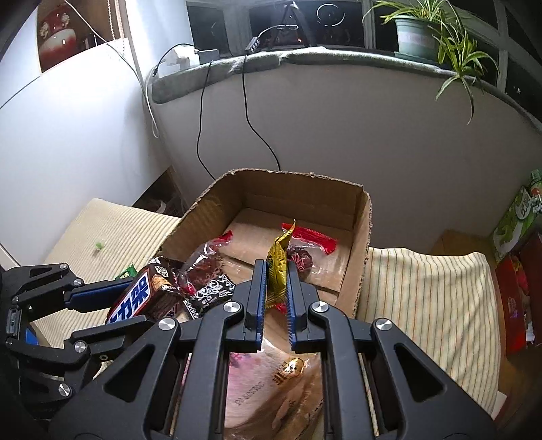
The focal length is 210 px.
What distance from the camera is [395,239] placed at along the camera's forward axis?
580 mm

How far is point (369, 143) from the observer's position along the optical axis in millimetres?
415

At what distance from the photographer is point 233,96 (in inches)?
17.22

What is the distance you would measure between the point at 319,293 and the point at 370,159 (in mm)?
375

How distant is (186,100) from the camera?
480 millimetres

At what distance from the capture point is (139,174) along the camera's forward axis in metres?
0.58

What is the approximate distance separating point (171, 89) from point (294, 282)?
60.9 cm

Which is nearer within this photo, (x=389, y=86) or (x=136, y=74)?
(x=389, y=86)

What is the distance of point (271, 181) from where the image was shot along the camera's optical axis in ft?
0.80

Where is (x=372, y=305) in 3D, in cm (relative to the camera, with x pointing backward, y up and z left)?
(-17.2, -8.9, -9.7)

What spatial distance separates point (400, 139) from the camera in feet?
1.24

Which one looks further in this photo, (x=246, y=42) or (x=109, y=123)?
(x=246, y=42)

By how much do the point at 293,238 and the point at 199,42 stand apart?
109.3 centimetres

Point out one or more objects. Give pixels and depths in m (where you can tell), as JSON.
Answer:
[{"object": "yellow snack packet", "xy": [278, 270], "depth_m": 0.109}, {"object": "striped cloth", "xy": [430, 294], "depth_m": 0.159}, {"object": "cardboard box", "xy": [359, 237]}, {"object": "candy packs", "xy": [307, 249], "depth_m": 0.173}]

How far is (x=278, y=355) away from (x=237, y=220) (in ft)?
0.59

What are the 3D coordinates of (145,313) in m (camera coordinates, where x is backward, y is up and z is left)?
(-0.092, -0.056, 0.071)

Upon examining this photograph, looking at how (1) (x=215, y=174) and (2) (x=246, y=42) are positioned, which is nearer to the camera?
(1) (x=215, y=174)

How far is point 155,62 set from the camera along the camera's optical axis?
47.8 centimetres
